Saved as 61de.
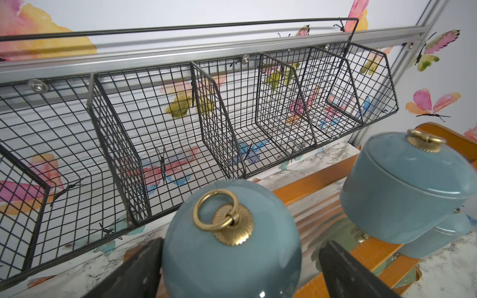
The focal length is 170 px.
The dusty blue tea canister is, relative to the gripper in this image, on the right.
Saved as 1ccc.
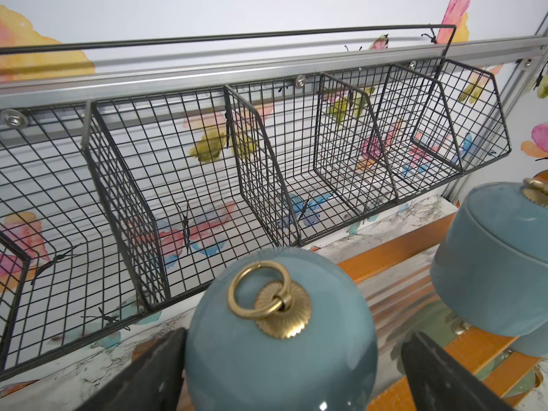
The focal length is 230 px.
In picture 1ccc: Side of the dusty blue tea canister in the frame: right.
